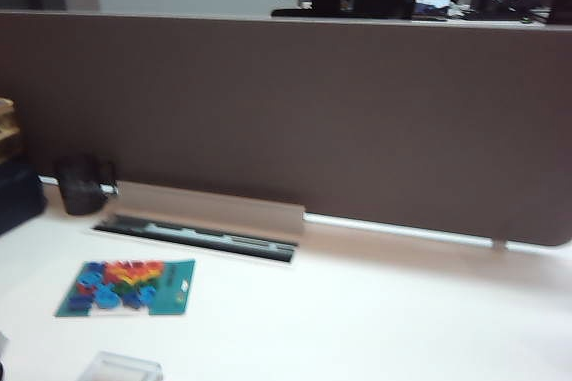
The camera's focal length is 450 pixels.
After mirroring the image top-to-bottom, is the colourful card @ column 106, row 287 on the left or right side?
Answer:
left
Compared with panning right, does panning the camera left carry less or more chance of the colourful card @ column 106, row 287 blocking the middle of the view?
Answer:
more
